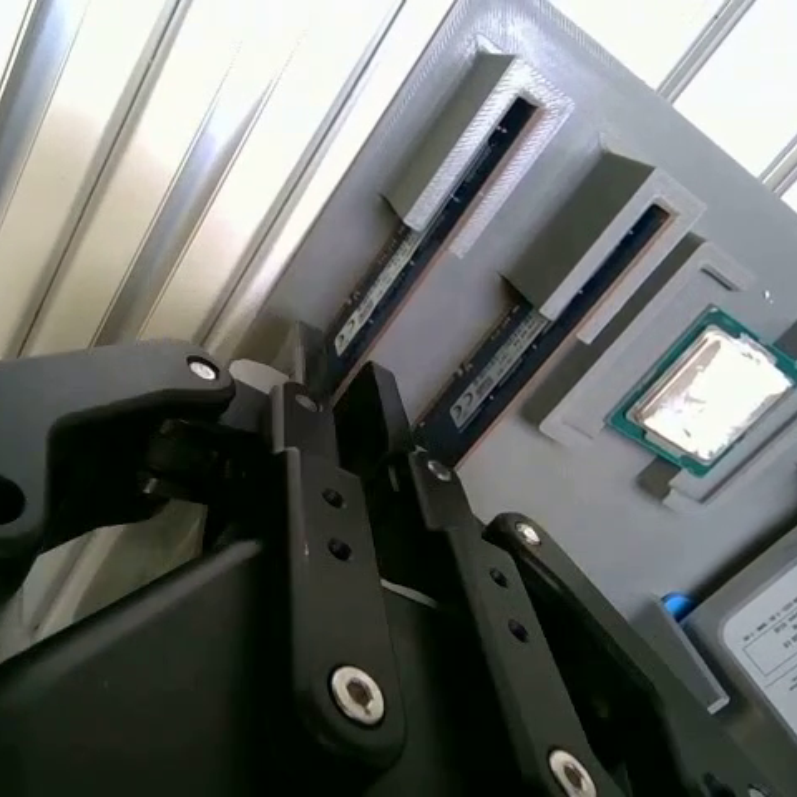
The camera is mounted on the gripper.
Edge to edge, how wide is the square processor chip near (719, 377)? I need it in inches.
1.4

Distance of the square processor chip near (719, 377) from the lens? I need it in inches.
6.3

